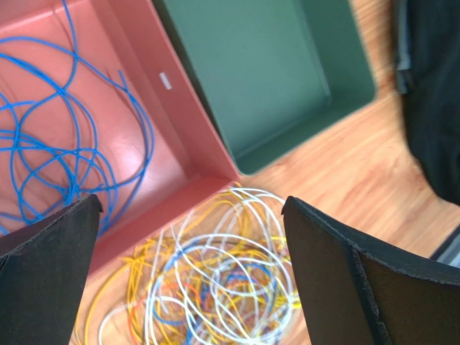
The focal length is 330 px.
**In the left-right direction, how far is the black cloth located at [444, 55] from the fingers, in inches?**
11.7 inches to the right.

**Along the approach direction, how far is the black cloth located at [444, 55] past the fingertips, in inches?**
10.6 inches.

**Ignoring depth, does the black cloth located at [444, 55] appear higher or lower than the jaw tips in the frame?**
Higher.

